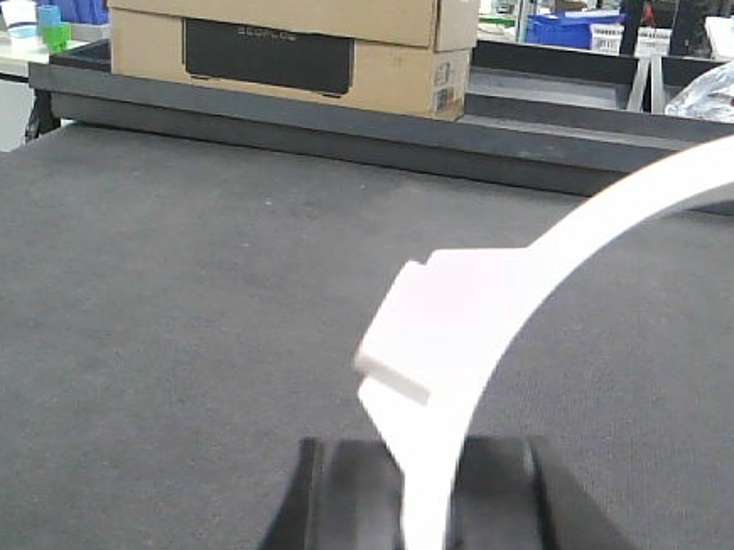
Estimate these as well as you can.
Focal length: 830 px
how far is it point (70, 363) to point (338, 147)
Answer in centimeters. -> 54.0 centimeters
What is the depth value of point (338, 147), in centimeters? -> 113.4 centimeters
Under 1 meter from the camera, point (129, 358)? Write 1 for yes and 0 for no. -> 1
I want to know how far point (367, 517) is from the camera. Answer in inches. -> 3.7 inches
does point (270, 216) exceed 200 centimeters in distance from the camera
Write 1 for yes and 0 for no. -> 0
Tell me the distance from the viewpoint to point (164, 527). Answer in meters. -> 0.534 meters
